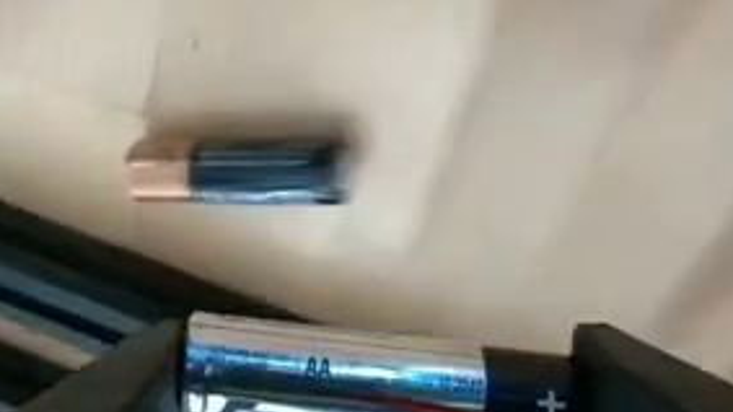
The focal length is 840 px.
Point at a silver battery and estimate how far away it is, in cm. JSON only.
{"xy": [255, 358], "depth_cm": 9.9}
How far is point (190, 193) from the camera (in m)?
0.185
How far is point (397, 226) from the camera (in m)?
0.186
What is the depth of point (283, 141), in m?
0.180
